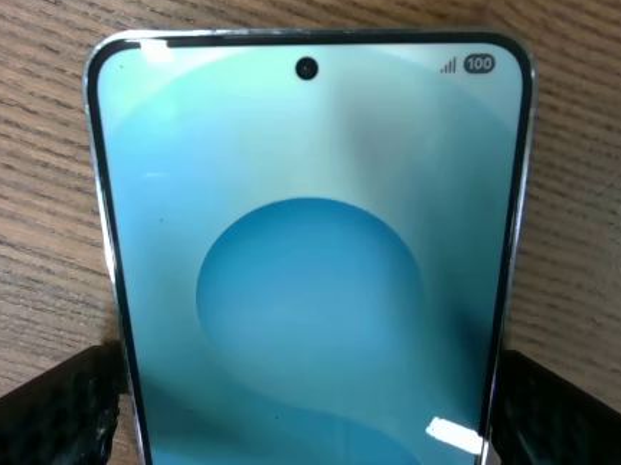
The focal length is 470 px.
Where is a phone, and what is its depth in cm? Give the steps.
Pixel: (310, 153)
Edge pixels: (105, 247), (515, 247)
Apparent size = 515 − 105 = 410 px
True size ≈ 7.1 cm
Depth = focal length × true size / apparent size = 470 × 7.1 / 410 = 8.1 cm
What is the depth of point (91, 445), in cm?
8.8
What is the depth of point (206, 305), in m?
0.082
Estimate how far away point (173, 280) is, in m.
0.081
